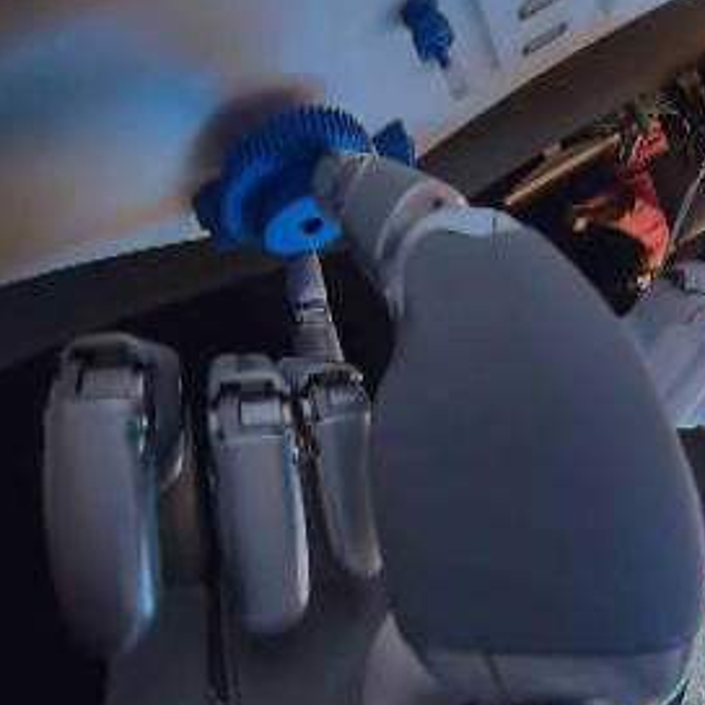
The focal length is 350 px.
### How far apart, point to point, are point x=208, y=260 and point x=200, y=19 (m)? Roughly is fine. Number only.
0.21

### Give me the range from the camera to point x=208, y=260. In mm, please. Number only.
262

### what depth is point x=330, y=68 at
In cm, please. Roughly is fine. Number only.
11

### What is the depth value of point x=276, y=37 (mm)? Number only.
87

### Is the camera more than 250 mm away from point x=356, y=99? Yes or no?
no

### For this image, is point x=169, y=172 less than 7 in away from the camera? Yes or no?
yes

